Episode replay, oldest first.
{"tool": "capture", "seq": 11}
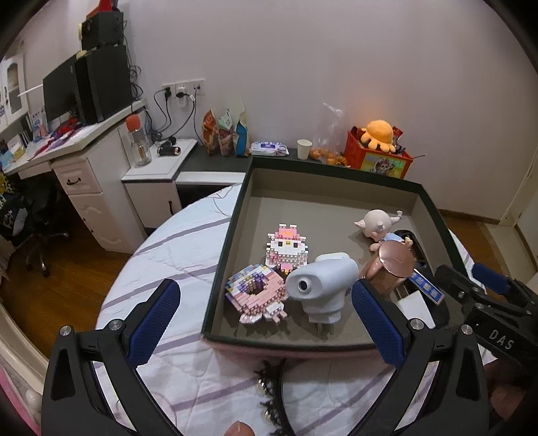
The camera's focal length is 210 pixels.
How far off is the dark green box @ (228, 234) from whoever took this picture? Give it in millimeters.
186 millimeters
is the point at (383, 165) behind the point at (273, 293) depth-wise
yes
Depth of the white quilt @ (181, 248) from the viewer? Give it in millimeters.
237 millimeters
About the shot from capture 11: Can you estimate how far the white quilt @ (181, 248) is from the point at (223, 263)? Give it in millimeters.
90 millimeters
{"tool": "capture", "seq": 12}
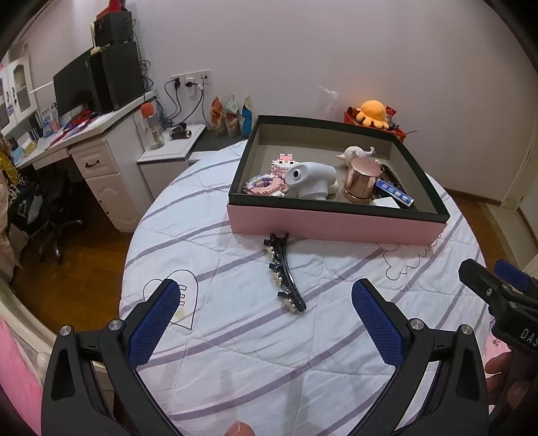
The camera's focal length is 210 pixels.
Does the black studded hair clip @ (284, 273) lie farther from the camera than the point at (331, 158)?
no
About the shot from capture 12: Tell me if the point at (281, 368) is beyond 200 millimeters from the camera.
no
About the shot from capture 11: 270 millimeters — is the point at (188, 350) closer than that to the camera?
yes
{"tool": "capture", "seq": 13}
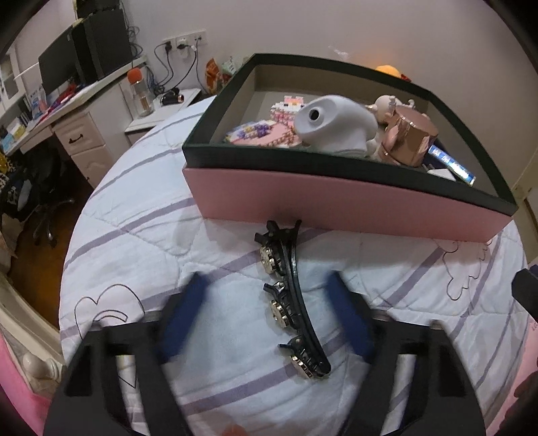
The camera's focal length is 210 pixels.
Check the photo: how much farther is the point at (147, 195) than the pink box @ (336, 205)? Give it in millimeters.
37 millimeters
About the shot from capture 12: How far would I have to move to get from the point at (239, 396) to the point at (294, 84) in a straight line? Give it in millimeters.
1248 millimeters
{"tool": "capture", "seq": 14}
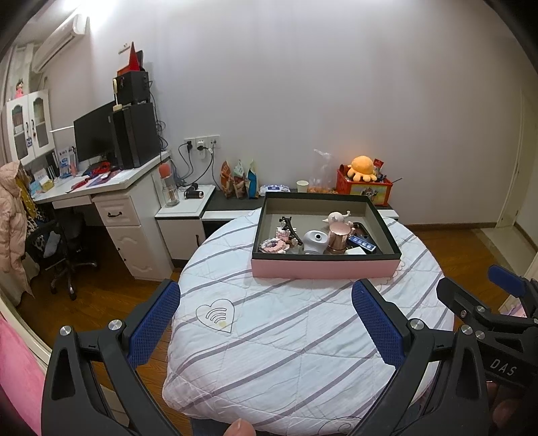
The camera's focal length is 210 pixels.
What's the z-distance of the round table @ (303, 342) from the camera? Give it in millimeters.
263 millimeters
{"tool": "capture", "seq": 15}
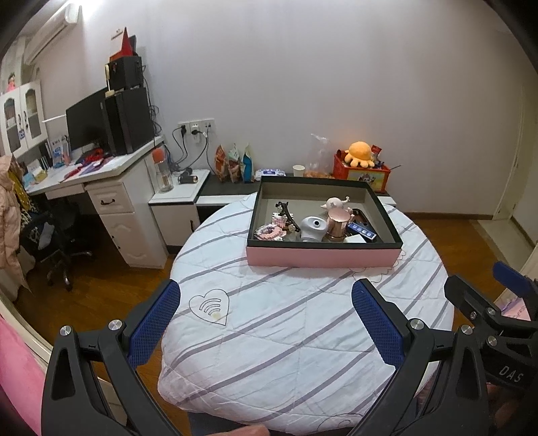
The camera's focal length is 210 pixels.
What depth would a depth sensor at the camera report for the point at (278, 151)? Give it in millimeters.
1291 millimeters
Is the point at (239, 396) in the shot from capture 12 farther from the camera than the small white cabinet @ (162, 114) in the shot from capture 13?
no
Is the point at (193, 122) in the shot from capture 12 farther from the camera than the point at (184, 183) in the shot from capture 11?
yes
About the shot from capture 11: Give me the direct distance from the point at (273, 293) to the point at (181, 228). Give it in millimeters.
156 millimeters
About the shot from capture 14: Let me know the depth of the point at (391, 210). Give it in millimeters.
1133 millimeters
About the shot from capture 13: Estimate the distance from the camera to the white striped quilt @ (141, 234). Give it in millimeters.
129 millimeters
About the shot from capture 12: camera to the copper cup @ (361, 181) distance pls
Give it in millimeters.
251 millimeters
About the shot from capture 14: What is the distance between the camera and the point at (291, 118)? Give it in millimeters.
1163 millimeters
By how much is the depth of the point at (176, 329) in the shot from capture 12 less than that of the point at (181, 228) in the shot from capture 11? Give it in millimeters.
93 millimeters
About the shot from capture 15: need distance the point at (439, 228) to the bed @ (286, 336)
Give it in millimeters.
2074 millimeters
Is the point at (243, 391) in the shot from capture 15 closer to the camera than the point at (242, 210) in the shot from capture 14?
yes
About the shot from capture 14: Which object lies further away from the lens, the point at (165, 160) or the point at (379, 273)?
the point at (165, 160)
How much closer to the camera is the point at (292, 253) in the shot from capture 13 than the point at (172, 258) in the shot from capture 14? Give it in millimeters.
1215 millimeters
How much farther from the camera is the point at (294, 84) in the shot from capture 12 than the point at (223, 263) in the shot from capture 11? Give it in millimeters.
786 millimeters
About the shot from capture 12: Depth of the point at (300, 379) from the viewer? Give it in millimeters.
138 millimeters
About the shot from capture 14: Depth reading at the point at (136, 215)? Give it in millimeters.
951 millimeters
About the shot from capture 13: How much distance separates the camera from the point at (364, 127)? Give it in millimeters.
124 millimeters
